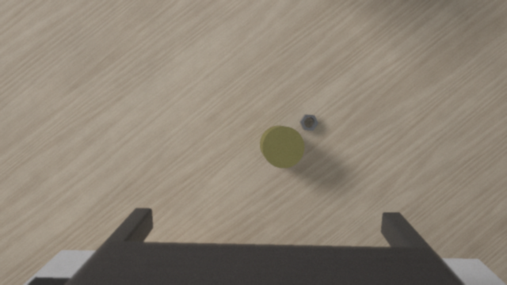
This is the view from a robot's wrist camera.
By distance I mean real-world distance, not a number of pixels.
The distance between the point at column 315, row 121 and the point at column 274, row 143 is 47 mm.
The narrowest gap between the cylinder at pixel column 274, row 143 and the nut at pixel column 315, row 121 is 8 mm.
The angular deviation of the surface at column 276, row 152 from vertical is 90°.
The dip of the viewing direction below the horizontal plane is 85°.
